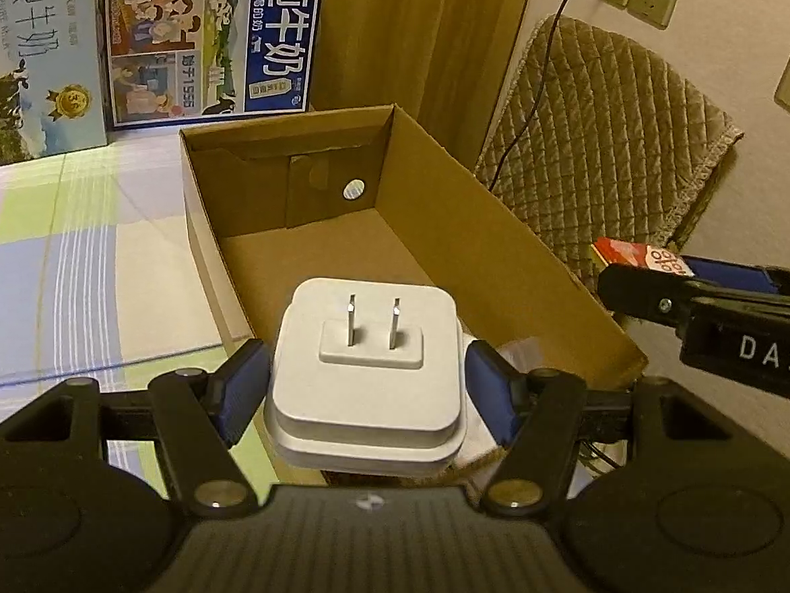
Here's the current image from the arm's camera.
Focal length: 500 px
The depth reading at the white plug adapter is 13.9 centimetres.
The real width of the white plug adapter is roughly 5.5 centimetres.
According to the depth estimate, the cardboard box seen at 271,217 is 49.0 centimetres from the camera.
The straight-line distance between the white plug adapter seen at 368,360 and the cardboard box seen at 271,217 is 36.7 centimetres.
